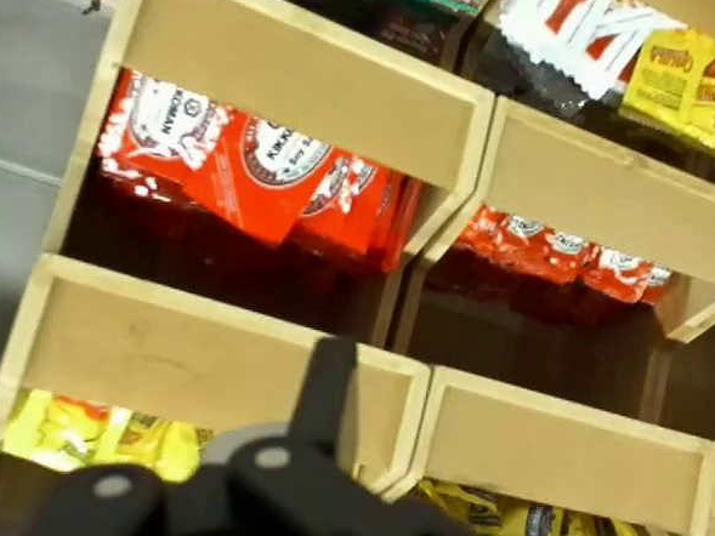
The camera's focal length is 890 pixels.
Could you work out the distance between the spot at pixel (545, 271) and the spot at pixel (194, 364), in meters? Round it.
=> 0.22
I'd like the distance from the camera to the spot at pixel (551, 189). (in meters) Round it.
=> 0.44
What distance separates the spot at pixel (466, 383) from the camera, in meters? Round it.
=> 0.41
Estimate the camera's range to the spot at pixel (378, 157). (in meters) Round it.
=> 0.41
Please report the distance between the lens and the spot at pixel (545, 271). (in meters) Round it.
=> 0.50
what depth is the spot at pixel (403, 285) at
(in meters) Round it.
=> 0.47
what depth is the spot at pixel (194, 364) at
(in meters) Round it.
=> 0.37
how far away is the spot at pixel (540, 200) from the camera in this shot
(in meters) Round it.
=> 0.44
